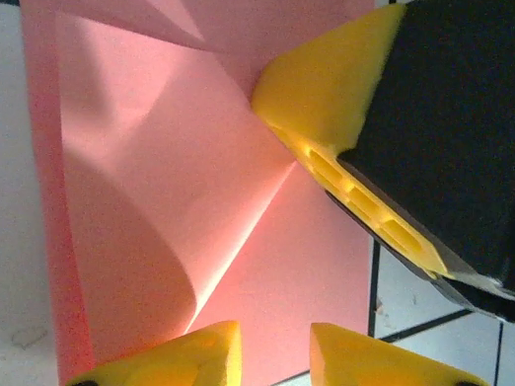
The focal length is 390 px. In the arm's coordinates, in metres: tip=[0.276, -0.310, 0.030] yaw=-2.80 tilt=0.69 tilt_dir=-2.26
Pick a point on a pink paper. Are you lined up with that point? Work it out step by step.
Pink paper: at (166, 181)
Going straight down, the gripper lands at: (231, 311)
Gap right in the image ≈ -0.017 m
Gap up in the image ≈ 0.038 m
Image right, in the arm's axes = (cos(yaw), sin(yaw)) = (cos(-2.80), sin(-2.80)) = (-0.942, -0.335)
Image up, in the arm's axes = (-sin(yaw), cos(yaw)) = (0.335, -0.942)
Move = gap right × image right + gap up × image up = -0.017 × (-0.942, -0.335) + 0.038 × (0.335, -0.942) = (0.029, -0.030) m
New position = tip + move = (0.276, -0.310) + (0.029, -0.030) = (0.305, -0.340) m
Length of the move = √(0.029² + (-0.030)²) = 0.042 m
Lined up (within 0.02 m)? 0.042 ≥ 0.02, so no
